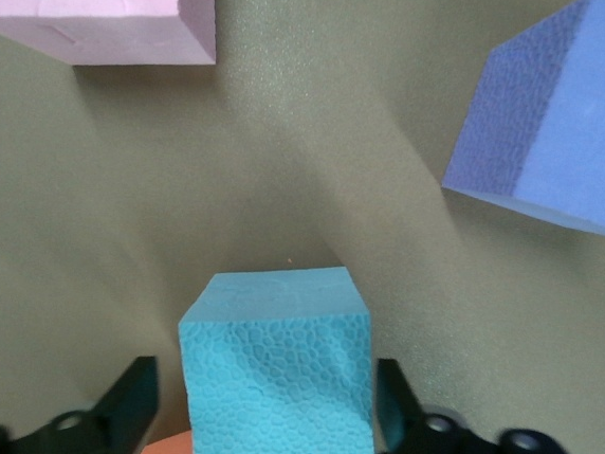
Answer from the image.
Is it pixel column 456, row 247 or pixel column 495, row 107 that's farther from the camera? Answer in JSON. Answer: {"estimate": "pixel column 456, row 247"}
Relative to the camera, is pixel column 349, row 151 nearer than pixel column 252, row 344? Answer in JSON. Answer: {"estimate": false}
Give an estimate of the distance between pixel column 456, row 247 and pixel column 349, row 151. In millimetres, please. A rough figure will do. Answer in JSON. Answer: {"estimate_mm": 64}
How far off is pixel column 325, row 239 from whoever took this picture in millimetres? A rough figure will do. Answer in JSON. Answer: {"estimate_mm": 182}
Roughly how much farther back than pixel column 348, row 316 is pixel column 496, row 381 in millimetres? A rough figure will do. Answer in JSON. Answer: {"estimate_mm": 69}
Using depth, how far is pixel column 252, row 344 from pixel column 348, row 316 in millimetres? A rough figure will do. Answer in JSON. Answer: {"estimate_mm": 31}
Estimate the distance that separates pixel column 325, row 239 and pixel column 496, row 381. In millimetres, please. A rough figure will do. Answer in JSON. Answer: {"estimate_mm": 107}
